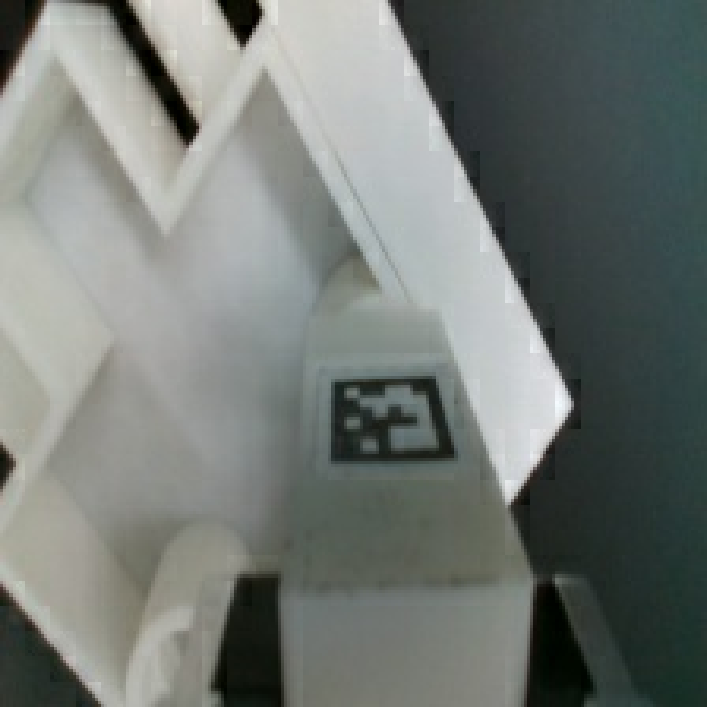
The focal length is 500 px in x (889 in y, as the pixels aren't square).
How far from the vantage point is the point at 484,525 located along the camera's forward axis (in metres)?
0.067

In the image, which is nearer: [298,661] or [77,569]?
[298,661]

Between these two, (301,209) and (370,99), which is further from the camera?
(301,209)

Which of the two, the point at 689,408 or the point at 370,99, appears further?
the point at 689,408

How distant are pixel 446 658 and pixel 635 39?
12.7 centimetres

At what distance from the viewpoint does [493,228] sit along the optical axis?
149 mm

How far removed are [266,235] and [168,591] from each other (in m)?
0.063

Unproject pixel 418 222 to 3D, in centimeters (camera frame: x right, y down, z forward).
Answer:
(1.4, -1.7, 11.7)

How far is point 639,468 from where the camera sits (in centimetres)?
16.9

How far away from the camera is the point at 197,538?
5.99 inches

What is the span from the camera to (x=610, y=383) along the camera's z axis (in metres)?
0.162

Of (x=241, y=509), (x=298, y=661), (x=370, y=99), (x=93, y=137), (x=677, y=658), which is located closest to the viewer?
(x=298, y=661)

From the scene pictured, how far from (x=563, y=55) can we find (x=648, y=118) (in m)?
0.029

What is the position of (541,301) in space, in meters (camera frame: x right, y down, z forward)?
(0.056, -0.008, 0.155)

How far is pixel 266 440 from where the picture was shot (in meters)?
0.154

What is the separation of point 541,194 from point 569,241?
0.042ft

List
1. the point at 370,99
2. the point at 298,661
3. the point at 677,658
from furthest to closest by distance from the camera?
the point at 677,658, the point at 370,99, the point at 298,661

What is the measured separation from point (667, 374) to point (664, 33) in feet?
0.198

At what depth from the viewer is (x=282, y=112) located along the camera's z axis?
0.137 meters

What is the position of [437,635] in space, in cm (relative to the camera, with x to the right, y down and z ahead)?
(1.0, 2.0, 6.2)

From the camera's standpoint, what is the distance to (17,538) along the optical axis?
5.16 inches

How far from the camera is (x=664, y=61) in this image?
0.144m

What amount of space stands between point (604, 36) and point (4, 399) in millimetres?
170
